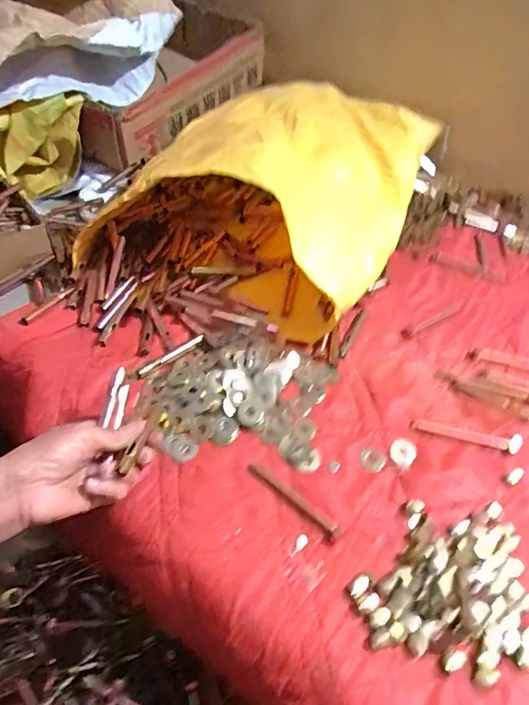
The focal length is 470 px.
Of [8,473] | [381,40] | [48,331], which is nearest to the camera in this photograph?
[8,473]

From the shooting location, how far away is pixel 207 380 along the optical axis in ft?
1.67

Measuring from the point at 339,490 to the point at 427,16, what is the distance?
146.9 centimetres

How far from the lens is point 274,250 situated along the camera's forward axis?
639 mm

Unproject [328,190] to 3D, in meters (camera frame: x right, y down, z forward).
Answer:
(0.090, -0.226, 0.647)

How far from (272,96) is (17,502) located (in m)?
0.72

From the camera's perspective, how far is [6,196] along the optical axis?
639 mm

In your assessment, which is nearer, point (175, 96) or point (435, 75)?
point (175, 96)

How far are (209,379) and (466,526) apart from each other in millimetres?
285

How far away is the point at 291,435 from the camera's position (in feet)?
1.56

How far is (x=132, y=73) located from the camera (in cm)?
86.6

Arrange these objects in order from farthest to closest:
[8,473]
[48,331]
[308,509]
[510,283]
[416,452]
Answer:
[510,283]
[48,331]
[416,452]
[308,509]
[8,473]

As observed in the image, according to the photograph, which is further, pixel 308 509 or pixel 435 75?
pixel 435 75

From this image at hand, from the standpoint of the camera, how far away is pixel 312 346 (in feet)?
1.83

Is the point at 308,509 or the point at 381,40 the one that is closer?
the point at 308,509

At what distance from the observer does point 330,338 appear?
566 millimetres

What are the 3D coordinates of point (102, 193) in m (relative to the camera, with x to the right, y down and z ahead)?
(-0.267, -0.264, 0.770)

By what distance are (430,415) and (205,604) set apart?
292 millimetres

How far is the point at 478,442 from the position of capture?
1.593 ft

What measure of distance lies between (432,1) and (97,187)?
1.16 meters

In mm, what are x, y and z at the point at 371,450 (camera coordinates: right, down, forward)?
(108, 99, 471)

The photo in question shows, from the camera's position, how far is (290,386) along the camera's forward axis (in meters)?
0.51

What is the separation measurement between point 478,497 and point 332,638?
0.19 metres
